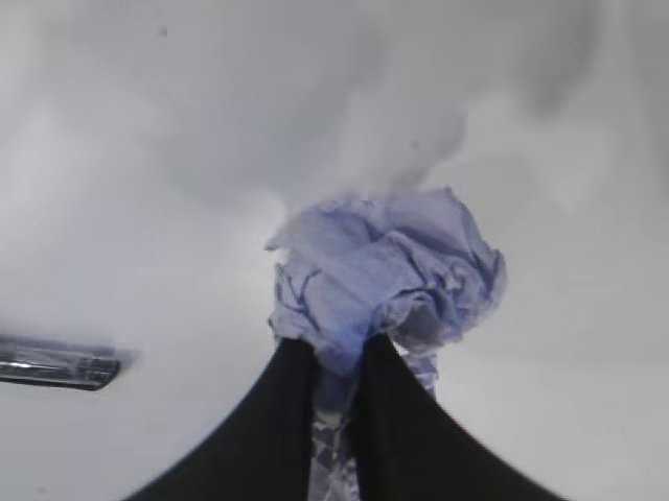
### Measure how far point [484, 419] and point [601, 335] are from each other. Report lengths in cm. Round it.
about 5 cm

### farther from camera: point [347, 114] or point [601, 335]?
point [601, 335]

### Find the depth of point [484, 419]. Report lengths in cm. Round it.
about 20 cm

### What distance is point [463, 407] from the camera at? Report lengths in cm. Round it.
about 19 cm

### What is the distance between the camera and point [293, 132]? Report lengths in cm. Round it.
about 15 cm

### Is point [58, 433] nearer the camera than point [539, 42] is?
no

